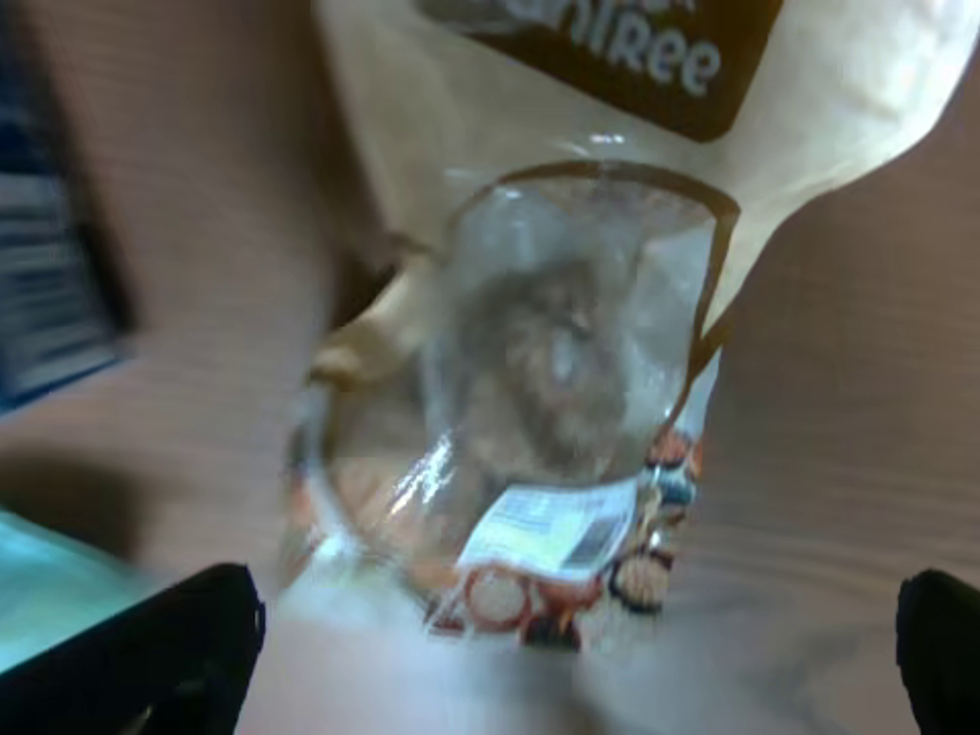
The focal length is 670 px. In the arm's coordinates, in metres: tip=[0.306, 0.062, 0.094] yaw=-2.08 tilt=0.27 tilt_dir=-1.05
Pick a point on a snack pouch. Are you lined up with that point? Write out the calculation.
Snack pouch: at (568, 368)
Going straight down, the gripper lands at: (532, 441)
Error right in the image ≈ 0.010 m
Error up in the image ≈ 0.016 m
Image right, in the arm's axes = (cos(yaw), sin(yaw)) = (cos(-2.08), sin(-2.08)) = (-0.487, -0.873)
Image up, in the arm's axes = (-sin(yaw), cos(yaw)) = (0.873, -0.487)
Move = error right × image right + error up × image up = 0.010 × (-0.487, -0.873) + 0.016 × (0.873, -0.487) = (0.009, -0.017) m
New position = tip + move = (0.306, 0.062) + (0.009, -0.017) = (0.315, 0.045) m
Distance to move = √(0.009² + (-0.017)²) = 0.019 m
Lined up (within 0.02 m)? 0.019 < 0.02, so yes
